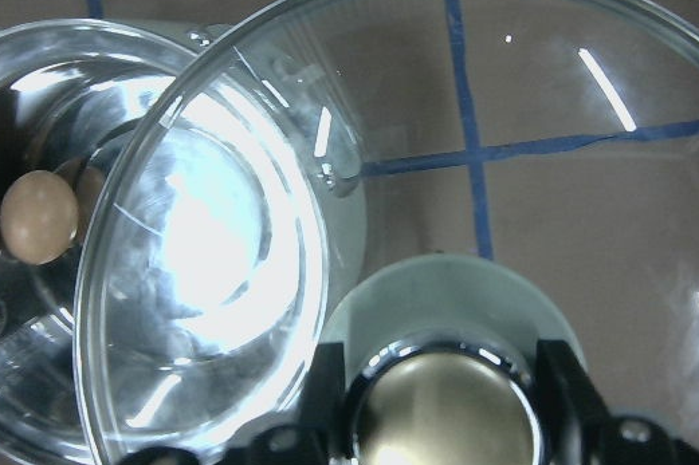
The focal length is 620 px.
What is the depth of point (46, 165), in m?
0.394
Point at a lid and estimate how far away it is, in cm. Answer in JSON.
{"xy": [558, 131], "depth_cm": 41.4}
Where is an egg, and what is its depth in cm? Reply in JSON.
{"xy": [39, 212], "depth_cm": 37.3}
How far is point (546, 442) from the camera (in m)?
0.134
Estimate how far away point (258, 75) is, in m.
0.251
